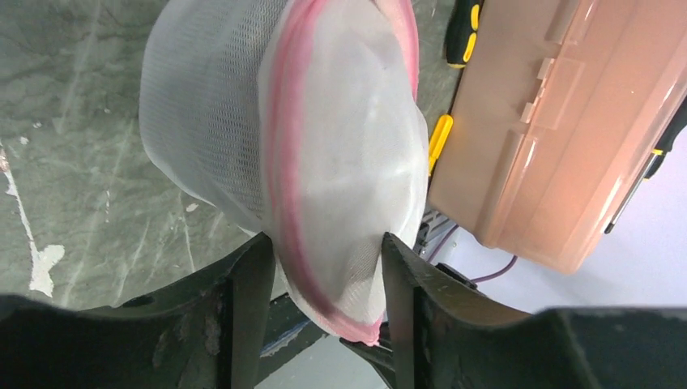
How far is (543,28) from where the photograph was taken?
350 mm

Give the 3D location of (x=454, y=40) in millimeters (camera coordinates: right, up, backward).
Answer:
(119, 166, -369)

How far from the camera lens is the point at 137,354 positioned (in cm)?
5.1

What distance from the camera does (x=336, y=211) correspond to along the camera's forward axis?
13.1 cm

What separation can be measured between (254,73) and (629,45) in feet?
1.232

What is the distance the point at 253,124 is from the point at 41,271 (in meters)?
0.161

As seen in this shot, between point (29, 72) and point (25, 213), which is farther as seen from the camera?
point (25, 213)

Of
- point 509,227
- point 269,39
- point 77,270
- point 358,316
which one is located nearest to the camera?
point 269,39

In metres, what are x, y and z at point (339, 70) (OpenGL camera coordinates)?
(-0.001, 0.044, -0.122)

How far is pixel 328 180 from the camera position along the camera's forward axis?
12.6 centimetres

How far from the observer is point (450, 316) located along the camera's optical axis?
0.063 m

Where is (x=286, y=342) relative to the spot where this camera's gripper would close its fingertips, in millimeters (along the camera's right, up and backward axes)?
(-59, -150, -251)

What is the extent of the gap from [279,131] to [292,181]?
17mm

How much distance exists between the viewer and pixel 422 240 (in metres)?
0.571

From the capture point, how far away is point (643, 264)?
0.536 meters

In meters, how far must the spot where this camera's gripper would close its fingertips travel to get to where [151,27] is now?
0.138

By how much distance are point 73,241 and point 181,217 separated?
0.061 meters

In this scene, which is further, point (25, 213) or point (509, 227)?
point (509, 227)

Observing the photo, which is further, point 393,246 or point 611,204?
point 611,204

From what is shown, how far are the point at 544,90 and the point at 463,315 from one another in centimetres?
37.1

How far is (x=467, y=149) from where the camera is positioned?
1.461 ft

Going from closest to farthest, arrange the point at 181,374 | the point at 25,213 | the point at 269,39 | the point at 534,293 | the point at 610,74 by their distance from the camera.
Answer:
the point at 181,374 < the point at 269,39 < the point at 25,213 < the point at 610,74 < the point at 534,293

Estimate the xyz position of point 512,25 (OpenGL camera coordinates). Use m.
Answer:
(0.183, 0.184, -0.373)

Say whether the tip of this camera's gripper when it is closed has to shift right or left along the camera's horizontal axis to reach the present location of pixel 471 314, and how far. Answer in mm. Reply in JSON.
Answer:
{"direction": "right", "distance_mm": 31}

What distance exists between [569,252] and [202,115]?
1.424ft

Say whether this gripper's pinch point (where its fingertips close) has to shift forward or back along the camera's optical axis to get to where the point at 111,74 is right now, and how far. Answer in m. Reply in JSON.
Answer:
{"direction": "forward", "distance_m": 0.021}

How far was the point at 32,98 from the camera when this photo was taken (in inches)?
6.03
